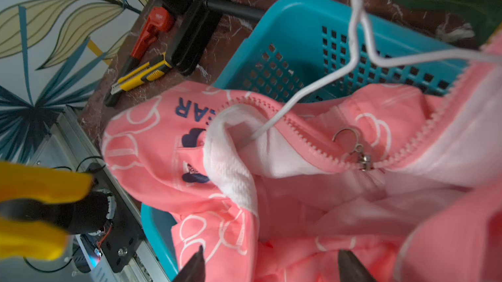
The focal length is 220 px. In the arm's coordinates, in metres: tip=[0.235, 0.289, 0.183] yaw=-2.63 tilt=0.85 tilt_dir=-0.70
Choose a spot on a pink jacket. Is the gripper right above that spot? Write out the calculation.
Pink jacket: at (337, 215)
Going straight down, the gripper lands at: (298, 248)
Error right in the picture ≈ 0.020 m
Error up in the picture ≈ 0.017 m
Picture right, in the arm's axes = (cos(yaw), sin(yaw)) = (cos(-2.63), sin(-2.63)) = (-0.872, -0.490)
Picture up, in the arm's axes = (-sin(yaw), cos(yaw)) = (0.490, -0.872)
Move = error right × picture right + error up × picture up = 0.020 × (-0.872, -0.490) + 0.017 × (0.490, -0.872) = (-0.009, -0.025) m
Goal = tip + move = (0.235, 0.289) + (-0.009, -0.025) = (0.226, 0.264) m
Length of the move = √((-0.009)² + (-0.025)²) = 0.027 m
Lined up (within 0.02 m)? 0.027 ≥ 0.02, so no
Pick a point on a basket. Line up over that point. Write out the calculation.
Basket: at (294, 26)
Going straight down, the gripper lands at: (298, 248)
Error right in the picture ≈ -0.007 m
Error up in the picture ≈ 0.186 m
Picture right, in the arm's axes = (cos(yaw), sin(yaw)) = (cos(-2.63), sin(-2.63)) = (-0.872, -0.490)
Picture up, in the arm's axes = (-sin(yaw), cos(yaw)) = (0.490, -0.872)
Move = error right × picture right + error up × picture up = -0.007 × (-0.872, -0.490) + 0.186 × (0.490, -0.872) = (0.097, -0.159) m
Goal = tip + move = (0.235, 0.289) + (0.097, -0.159) = (0.332, 0.130) m
Length of the move = √(0.097² + (-0.159)²) = 0.186 m
Lined up to begin with (within 0.02 m)? 0.186 ≥ 0.02, so no
